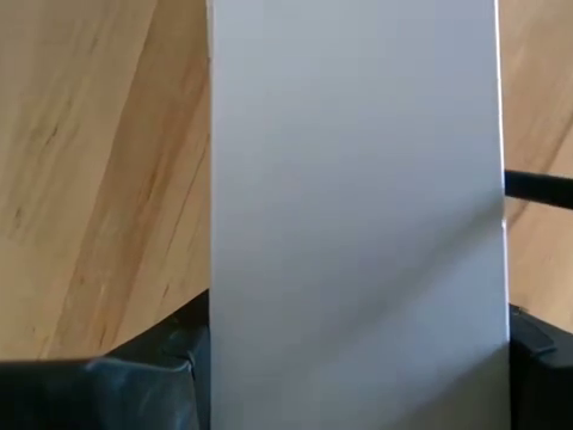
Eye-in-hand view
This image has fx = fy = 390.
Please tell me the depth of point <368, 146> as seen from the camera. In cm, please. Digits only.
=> 7.1
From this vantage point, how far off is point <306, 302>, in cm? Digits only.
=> 7.0
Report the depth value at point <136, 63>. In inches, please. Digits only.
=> 6.5
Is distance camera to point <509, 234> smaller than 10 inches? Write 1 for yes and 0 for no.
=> 1
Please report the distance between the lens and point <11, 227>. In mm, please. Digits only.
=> 184
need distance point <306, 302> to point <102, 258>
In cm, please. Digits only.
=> 14.6
